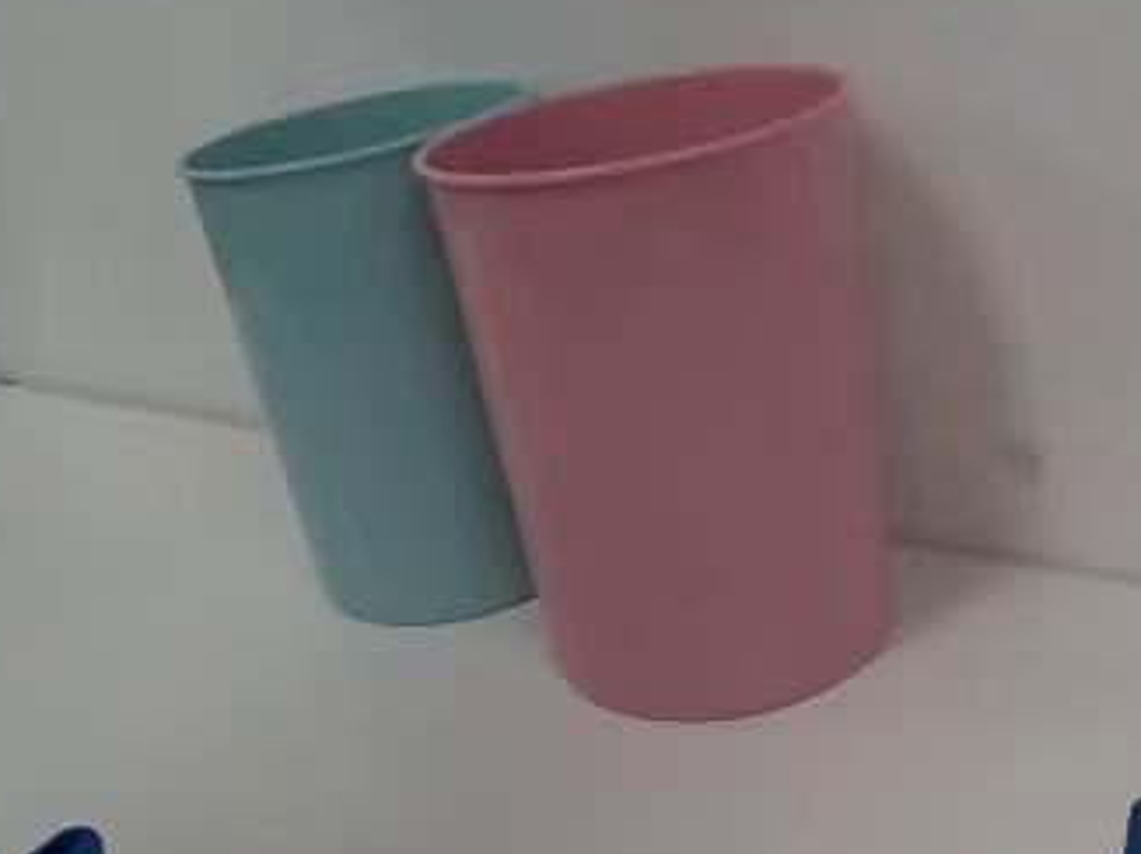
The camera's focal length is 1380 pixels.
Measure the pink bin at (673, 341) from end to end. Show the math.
Physical size ≈ 26.7 cm
Opposite edges: (626, 81), (700, 718)
Apparent size = √((700 - 626)² + (718 - 81)²) = 641 px
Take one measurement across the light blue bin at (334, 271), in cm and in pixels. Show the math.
Physical size ≈ 25.5 cm
Opposite edges: (353, 103), (356, 618)
Apparent size = √((356 - 353)² + (618 - 103)²) = 515 px
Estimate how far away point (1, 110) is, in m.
0.936
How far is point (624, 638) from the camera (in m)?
0.536
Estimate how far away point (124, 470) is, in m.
0.890
